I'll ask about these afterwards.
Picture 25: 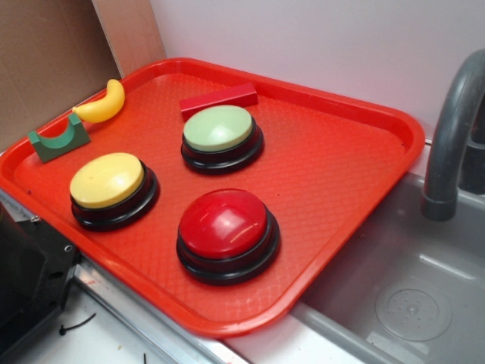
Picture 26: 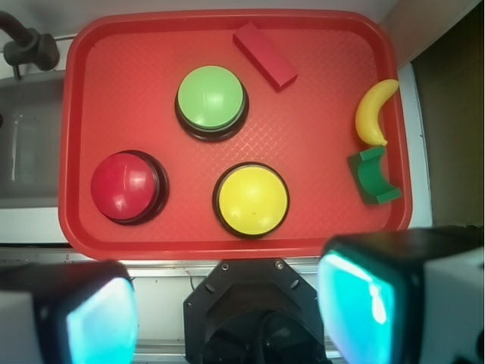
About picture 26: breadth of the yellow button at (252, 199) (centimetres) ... 8
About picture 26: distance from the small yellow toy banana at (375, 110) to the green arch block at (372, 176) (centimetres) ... 7
